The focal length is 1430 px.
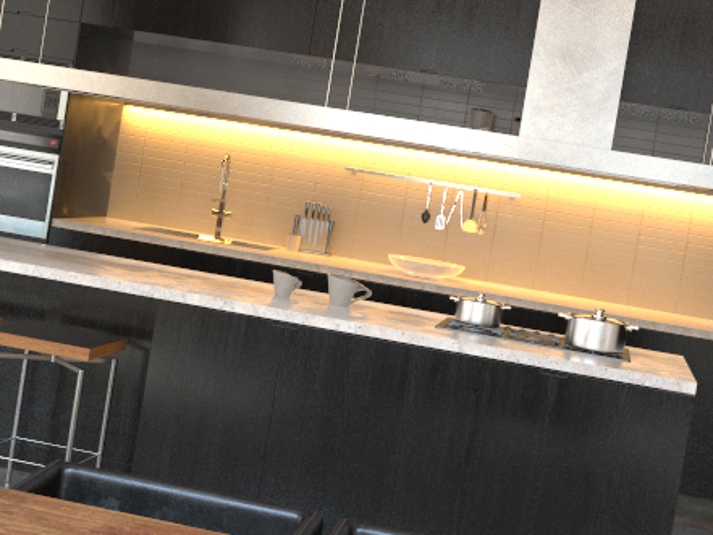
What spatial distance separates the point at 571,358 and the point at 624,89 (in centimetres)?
295

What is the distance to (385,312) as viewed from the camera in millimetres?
6328

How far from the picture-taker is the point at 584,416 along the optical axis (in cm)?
561

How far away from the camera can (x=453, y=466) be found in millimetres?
5706

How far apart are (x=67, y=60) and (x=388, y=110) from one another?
83.8 inches

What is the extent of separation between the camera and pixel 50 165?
8.82 m

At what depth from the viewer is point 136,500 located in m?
3.50

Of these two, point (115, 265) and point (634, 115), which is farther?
point (634, 115)

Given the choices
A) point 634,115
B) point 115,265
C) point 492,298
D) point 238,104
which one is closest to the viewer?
point 238,104

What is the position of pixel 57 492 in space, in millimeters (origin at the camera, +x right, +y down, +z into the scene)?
(-731, 548, 3516)

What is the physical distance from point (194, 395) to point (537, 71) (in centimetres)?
193

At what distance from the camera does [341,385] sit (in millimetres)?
5769

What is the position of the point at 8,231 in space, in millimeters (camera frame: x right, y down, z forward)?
(-2162, -222, 8894)

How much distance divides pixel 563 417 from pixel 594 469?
0.76 feet

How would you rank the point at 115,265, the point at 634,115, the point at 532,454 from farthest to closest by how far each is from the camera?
1. the point at 634,115
2. the point at 115,265
3. the point at 532,454

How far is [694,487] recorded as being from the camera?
8270mm

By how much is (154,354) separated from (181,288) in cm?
30

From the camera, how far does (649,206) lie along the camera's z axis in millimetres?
9224

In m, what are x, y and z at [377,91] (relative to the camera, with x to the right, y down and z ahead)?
(0.14, -1.17, 9.49)

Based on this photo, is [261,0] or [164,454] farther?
[261,0]

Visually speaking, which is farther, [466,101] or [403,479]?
[466,101]

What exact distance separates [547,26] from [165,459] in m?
2.37

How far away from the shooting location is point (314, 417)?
579 cm
